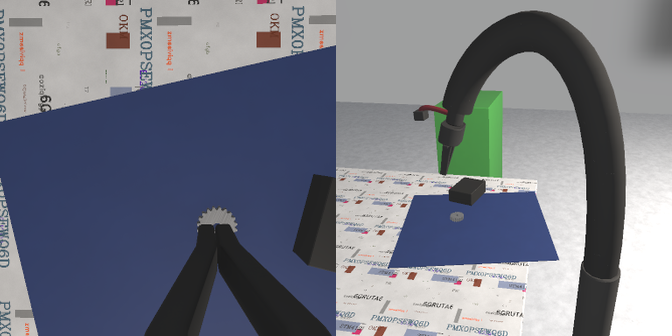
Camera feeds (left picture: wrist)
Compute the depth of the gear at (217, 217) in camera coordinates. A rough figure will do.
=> approximately 29 centimeters
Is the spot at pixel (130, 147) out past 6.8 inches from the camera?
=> yes
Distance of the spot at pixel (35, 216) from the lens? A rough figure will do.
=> approximately 32 centimeters
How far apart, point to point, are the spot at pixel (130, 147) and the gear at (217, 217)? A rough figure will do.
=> approximately 12 centimeters
